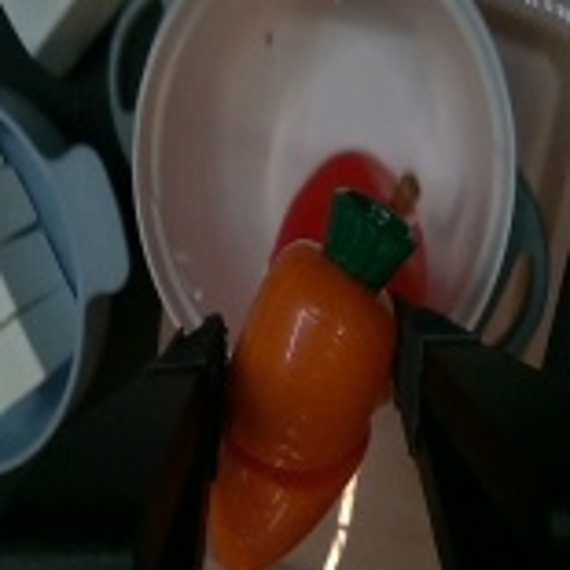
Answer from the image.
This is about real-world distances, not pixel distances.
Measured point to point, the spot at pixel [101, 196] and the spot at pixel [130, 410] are 6 in apart.
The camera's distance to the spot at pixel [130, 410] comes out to 4 in.
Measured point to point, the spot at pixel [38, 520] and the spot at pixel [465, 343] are 3 in apart.
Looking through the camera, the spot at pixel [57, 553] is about 3 in away.
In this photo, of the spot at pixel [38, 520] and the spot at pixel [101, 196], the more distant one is the spot at pixel [101, 196].
